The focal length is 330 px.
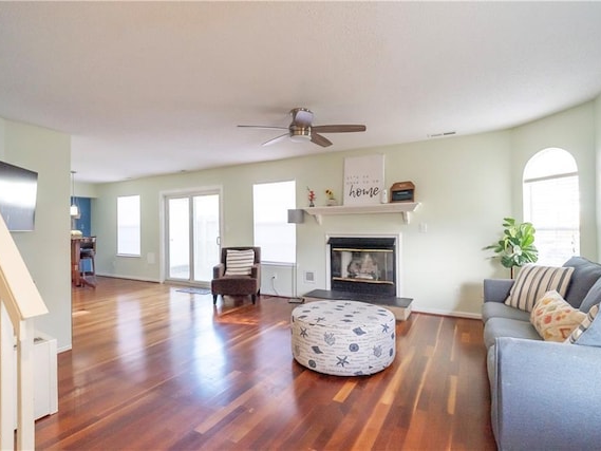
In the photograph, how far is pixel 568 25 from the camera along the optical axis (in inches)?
75.5

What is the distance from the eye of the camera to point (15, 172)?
2.58m

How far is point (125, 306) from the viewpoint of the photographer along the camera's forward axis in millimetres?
4838

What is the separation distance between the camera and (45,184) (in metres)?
3.22

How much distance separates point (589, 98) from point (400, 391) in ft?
10.4

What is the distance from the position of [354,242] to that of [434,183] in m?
1.38

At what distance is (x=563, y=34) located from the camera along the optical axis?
2.00 metres

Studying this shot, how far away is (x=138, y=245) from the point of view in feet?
24.0

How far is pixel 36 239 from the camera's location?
3.15m

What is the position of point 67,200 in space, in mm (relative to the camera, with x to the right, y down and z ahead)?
(-2478, -269, 3393)

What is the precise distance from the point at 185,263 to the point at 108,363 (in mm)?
4094

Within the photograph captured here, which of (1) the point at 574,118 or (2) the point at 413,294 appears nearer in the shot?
(1) the point at 574,118

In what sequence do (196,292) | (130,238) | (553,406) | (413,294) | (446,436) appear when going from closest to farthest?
1. (553,406)
2. (446,436)
3. (413,294)
4. (196,292)
5. (130,238)

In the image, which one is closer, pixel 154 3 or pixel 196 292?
pixel 154 3

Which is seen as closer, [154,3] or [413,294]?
[154,3]

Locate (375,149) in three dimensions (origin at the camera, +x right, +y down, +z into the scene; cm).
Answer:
(109, -111, 479)

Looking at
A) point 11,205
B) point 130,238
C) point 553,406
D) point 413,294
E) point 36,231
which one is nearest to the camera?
point 553,406

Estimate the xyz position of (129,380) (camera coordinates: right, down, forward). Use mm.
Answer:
(-1331, 1206, 2499)

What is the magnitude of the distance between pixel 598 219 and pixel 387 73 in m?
2.50

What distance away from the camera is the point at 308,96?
2.79 metres

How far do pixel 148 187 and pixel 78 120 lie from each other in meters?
4.08

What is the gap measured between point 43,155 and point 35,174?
0.59m

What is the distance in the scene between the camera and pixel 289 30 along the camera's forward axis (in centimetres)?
185
